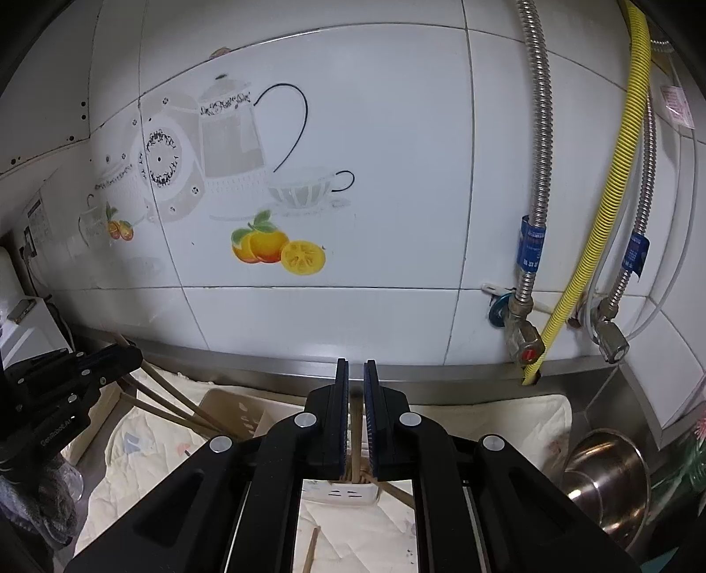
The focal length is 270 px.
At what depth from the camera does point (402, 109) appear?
0.17 metres

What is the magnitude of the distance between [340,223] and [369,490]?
261 mm

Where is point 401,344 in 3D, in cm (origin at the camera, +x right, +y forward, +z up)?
(5.7, 30.8, -5.2)

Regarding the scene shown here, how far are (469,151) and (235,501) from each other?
255mm

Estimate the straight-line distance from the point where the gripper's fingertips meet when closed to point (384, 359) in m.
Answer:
0.20

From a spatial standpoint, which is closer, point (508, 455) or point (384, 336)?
point (508, 455)

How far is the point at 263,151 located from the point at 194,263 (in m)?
0.16

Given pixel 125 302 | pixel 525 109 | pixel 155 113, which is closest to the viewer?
pixel 525 109

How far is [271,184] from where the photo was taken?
0.22 meters

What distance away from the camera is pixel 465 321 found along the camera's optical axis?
0.28 metres

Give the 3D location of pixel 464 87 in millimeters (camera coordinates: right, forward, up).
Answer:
(89, 152, 169)

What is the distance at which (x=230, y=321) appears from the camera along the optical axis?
12.72 inches

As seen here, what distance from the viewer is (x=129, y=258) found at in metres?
0.29

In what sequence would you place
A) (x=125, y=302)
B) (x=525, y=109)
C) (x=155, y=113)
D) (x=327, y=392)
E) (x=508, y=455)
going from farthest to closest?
(x=125, y=302), (x=155, y=113), (x=525, y=109), (x=327, y=392), (x=508, y=455)

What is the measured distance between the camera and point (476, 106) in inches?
6.31

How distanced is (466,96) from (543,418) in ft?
1.35

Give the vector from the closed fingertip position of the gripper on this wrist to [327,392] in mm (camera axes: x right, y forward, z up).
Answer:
(-10, -32, 2)

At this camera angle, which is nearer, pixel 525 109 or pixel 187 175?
pixel 525 109

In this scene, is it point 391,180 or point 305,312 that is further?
point 305,312

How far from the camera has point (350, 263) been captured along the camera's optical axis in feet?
0.84

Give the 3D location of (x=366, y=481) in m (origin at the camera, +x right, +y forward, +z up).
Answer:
(0.013, 0.211, -0.169)

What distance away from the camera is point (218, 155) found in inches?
8.13

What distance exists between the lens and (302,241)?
0.25 metres

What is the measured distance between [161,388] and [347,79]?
50.2cm

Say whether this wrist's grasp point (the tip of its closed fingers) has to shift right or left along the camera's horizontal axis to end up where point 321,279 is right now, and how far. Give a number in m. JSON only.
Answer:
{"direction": "left", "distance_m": 0.032}

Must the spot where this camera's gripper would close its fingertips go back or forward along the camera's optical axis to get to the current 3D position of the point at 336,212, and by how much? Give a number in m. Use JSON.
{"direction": "forward", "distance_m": 0.101}
